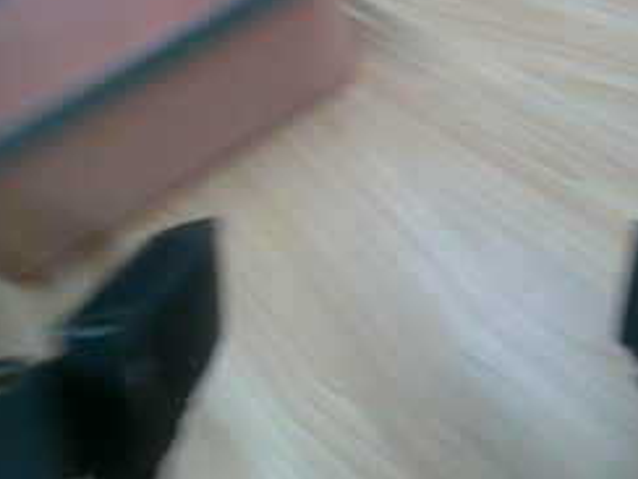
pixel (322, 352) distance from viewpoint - 25 centimeters
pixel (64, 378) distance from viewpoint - 7 centimeters
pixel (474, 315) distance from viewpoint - 24 centimeters
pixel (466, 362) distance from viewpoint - 23 centimeters
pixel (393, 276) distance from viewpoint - 26 centimeters
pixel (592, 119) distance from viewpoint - 29 centimeters
